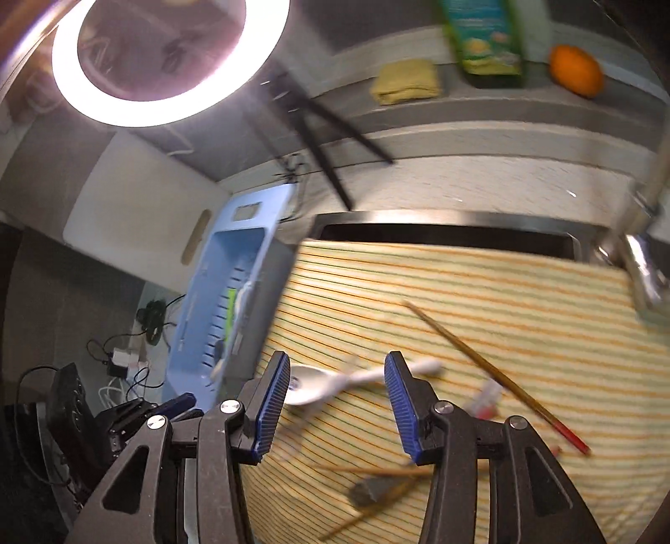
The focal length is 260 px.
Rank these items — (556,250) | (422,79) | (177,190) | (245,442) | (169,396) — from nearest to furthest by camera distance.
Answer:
(245,442)
(556,250)
(422,79)
(169,396)
(177,190)

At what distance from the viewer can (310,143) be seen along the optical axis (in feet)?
0.904

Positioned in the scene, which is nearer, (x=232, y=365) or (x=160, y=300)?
(x=232, y=365)

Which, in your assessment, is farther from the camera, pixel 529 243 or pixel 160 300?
pixel 160 300

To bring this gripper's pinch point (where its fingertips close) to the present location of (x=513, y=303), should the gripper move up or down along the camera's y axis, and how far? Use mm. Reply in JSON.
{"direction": "up", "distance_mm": 26}

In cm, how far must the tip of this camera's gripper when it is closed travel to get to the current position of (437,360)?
10.2

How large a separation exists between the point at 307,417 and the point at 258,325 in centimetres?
12.2

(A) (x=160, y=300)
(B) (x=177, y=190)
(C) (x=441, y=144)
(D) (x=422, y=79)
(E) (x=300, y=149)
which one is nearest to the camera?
(D) (x=422, y=79)

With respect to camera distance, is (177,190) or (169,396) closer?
(169,396)

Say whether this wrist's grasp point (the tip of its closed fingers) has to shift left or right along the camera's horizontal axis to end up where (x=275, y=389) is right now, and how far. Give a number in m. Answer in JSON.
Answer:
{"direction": "left", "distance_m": 0.025}

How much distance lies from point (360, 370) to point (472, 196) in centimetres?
23.3

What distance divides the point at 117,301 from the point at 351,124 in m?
0.808

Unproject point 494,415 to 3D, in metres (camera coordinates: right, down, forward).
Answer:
(0.121, 0.095, 0.154)

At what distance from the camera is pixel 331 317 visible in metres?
0.266

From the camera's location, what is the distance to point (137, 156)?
1.269 feet

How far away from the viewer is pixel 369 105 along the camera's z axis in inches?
11.16

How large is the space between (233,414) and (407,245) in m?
0.214

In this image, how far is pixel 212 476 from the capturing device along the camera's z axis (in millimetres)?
46

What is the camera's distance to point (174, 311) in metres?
0.554

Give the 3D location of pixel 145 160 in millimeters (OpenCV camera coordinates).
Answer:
(-425, -291, 404)

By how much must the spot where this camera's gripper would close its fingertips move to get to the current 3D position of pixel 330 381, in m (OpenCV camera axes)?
(-0.007, 0.048, 0.103)

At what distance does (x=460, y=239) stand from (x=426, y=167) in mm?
125

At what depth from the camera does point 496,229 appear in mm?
230

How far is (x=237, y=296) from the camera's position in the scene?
407 mm

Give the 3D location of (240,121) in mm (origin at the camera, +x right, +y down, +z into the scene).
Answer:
(-159, -283, 343)

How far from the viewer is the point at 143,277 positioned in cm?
45.6

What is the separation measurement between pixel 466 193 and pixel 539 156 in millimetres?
121
